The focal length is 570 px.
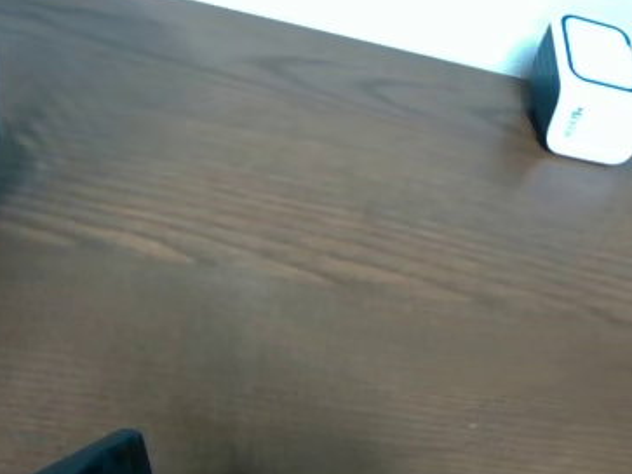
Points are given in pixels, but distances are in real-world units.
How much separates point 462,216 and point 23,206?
26.5cm

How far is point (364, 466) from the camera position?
244mm

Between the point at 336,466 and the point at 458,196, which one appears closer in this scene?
the point at 336,466

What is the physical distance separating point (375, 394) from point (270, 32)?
40.3 centimetres

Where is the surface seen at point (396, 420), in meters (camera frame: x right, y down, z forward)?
(0.038, 0.087, 0.262)

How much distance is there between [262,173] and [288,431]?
19.1 centimetres

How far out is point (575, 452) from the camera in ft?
0.851

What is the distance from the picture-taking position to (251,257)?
13.02 inches

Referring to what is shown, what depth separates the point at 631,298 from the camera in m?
0.353

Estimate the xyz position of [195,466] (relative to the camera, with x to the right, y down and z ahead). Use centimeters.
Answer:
(-4.8, 9.3, 23.6)

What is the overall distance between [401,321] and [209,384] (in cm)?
10.7

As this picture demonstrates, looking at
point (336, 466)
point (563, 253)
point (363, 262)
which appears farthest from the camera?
point (563, 253)

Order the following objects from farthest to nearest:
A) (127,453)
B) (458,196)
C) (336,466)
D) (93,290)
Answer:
(458,196)
(93,290)
(336,466)
(127,453)

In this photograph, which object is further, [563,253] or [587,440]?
[563,253]

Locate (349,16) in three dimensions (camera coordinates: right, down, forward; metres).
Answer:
(0.035, -0.221, 0.580)

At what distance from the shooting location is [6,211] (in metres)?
0.331

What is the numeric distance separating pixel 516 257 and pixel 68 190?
27.6 cm

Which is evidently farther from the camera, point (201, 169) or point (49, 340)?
point (201, 169)

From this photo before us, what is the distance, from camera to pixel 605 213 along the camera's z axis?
0.426m

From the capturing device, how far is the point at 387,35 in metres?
0.588

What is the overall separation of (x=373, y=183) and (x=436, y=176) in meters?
0.054

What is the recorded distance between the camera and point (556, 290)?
0.348 m

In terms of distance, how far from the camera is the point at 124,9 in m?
0.540
